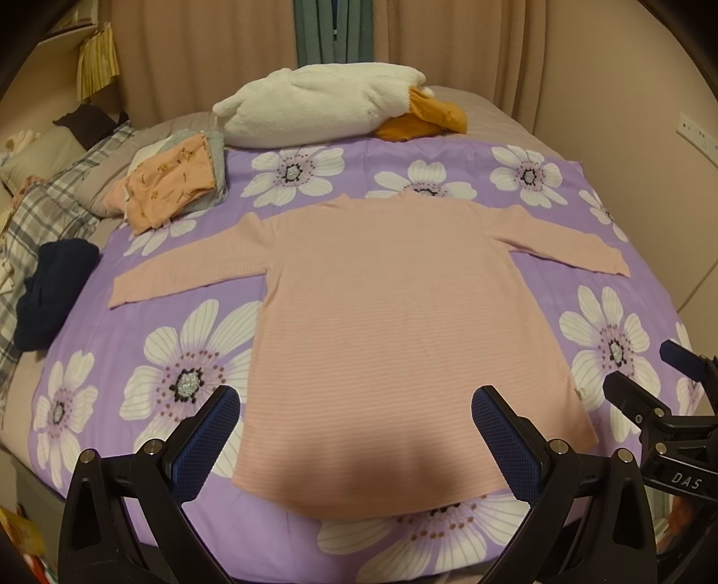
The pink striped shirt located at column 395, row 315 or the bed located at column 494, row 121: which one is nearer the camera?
the pink striped shirt
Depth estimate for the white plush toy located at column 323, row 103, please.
~47.4 cm
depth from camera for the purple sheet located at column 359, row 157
~55.7 cm
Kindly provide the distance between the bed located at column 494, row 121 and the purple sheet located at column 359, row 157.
~63.6 cm
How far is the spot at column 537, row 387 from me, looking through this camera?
~25.6 cm
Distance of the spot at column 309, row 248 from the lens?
~41.4 cm
